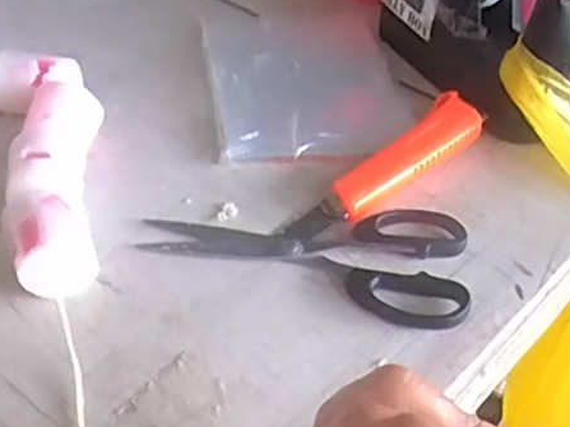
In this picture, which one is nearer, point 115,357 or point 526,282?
point 115,357

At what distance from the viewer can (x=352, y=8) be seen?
2.090 feet

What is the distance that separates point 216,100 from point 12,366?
0.776 ft

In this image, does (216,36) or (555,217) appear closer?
(555,217)

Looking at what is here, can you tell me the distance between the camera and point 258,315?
0.36 m

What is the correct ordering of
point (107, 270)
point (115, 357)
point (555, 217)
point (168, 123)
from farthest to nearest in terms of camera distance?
point (168, 123), point (555, 217), point (107, 270), point (115, 357)

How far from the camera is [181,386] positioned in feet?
1.09

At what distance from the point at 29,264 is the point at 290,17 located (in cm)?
34.6

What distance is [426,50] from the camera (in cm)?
54.1

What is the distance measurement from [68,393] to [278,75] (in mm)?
285

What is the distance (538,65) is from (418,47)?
11.7 cm

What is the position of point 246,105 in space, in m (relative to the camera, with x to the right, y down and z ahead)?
(-0.025, -0.073, 0.506)

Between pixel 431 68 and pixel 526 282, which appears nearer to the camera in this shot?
pixel 526 282

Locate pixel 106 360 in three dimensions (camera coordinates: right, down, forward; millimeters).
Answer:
(-80, 66, 342)

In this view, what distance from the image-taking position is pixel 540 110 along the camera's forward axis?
457 mm

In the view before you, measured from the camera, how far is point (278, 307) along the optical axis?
368 mm

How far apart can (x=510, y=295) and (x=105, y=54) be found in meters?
0.34

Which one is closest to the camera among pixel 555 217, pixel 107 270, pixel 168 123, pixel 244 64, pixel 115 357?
pixel 115 357

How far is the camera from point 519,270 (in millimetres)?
397

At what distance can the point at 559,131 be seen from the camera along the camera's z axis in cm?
46.0

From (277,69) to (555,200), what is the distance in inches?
8.58

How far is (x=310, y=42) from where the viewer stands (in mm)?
578

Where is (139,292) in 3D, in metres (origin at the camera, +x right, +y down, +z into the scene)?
(-0.071, 0.039, 0.374)
